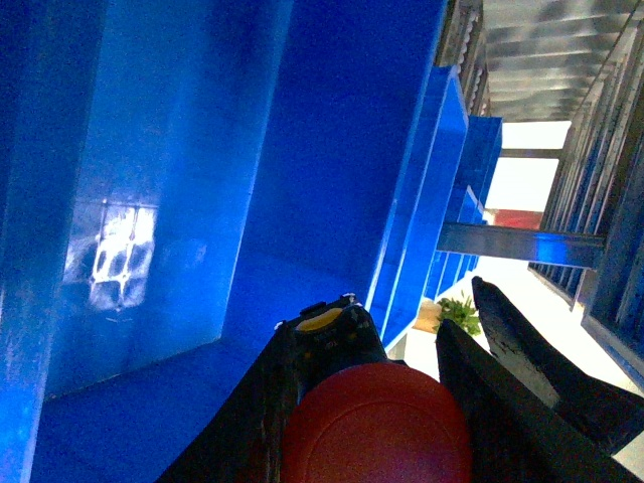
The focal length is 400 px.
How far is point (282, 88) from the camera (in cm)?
44.1
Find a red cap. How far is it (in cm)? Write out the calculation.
Location: (378, 423)
Edges: (288, 423), (465, 423)
Size in the image = 465 − 288 = 177 px
Actual size ≈ 3.3 cm
Depth = focal length × actual size / size in the image = 400 × 3.3 / 177 = 7.5 cm
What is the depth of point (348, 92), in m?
0.417
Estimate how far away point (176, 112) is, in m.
0.339
